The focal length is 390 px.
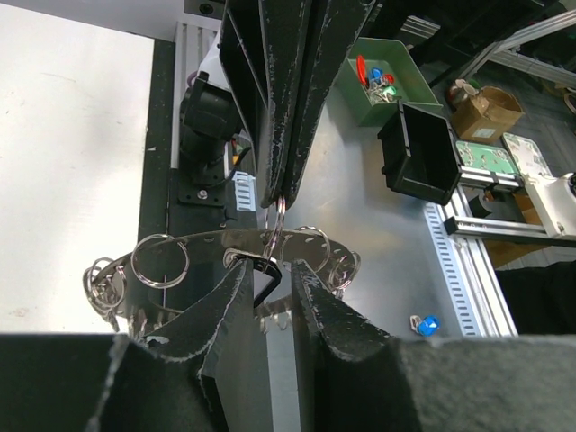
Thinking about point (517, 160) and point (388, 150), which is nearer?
point (388, 150)

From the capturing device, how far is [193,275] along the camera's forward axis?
19.83 inches

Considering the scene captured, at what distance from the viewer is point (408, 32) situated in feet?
7.753

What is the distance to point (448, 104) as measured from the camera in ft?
8.519

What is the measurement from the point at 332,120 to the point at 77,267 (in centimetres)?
52.0

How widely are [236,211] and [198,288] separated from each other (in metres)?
0.134

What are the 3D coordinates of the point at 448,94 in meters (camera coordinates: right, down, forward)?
(1.054, -0.799, 2.587)

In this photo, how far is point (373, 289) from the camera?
0.605 metres

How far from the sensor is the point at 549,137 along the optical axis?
9.846 feet

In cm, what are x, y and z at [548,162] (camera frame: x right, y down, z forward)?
(185.3, -38.0, 280.4)

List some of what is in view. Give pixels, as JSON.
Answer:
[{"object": "key", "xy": [275, 274]}]

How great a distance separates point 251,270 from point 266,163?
0.132 ft

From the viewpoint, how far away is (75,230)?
1.555 feet

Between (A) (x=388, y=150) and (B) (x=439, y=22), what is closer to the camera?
(A) (x=388, y=150)

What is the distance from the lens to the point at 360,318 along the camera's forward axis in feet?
0.296

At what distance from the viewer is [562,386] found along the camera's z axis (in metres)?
0.032

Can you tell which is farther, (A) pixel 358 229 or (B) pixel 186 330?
(A) pixel 358 229

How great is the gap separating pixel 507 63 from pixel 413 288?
2795mm
